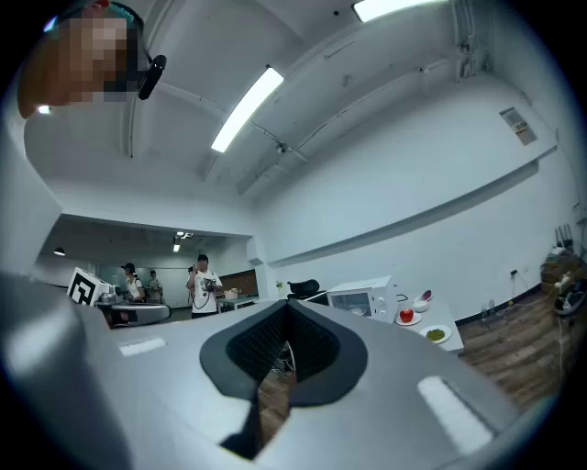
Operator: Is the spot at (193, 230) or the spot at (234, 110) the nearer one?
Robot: The spot at (234, 110).
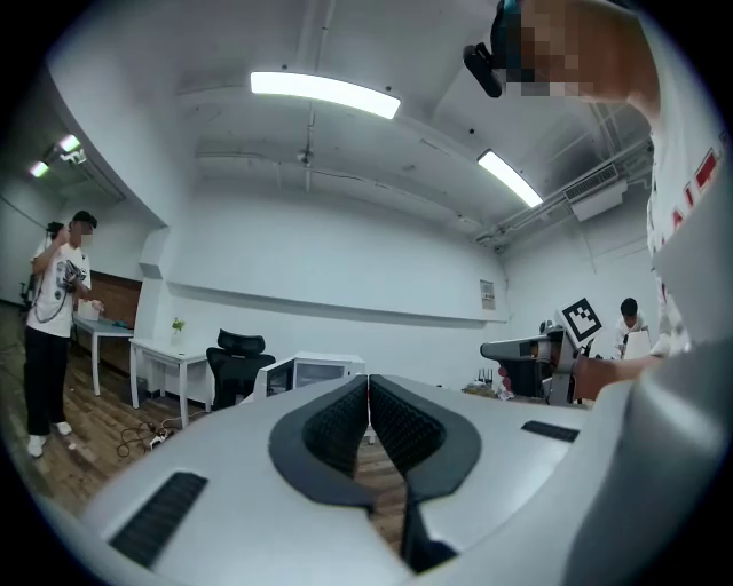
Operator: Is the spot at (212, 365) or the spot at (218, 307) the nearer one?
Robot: The spot at (212, 365).
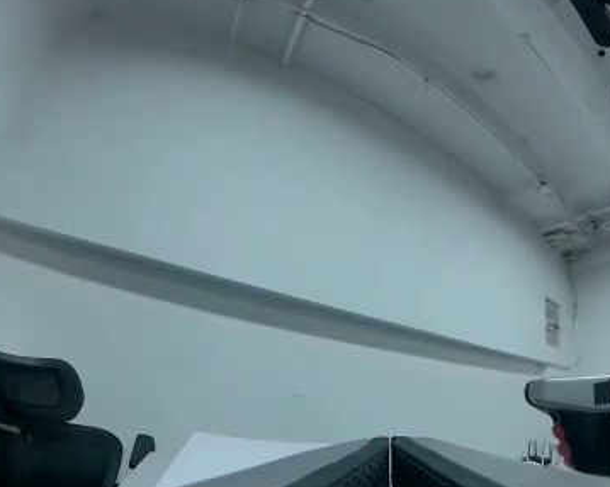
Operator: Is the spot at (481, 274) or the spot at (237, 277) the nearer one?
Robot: The spot at (237, 277).
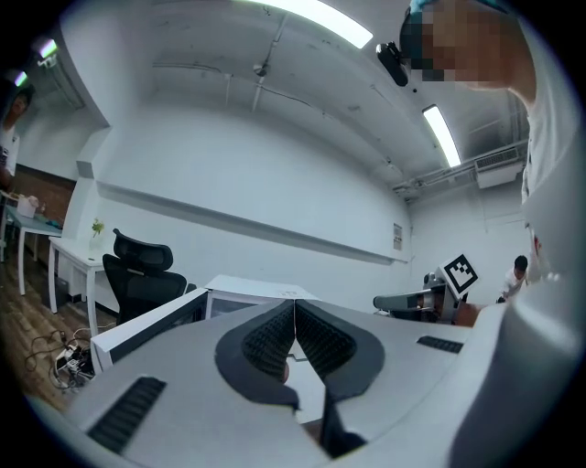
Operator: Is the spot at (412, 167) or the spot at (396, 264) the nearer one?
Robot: The spot at (412, 167).
